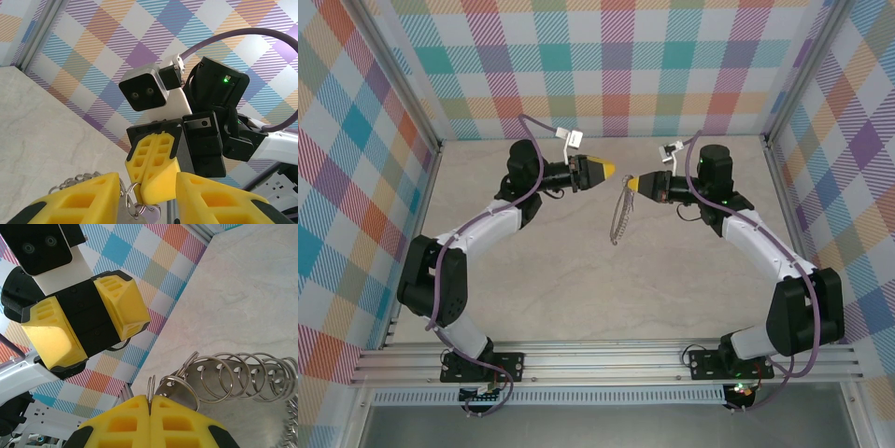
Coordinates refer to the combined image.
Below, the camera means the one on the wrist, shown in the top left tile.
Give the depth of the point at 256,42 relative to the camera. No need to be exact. Around 598 mm
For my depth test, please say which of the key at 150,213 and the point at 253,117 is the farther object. The point at 253,117
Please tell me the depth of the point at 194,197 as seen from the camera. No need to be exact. Around 65 mm
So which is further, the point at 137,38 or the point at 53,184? The point at 137,38
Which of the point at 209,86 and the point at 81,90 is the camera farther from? The point at 81,90
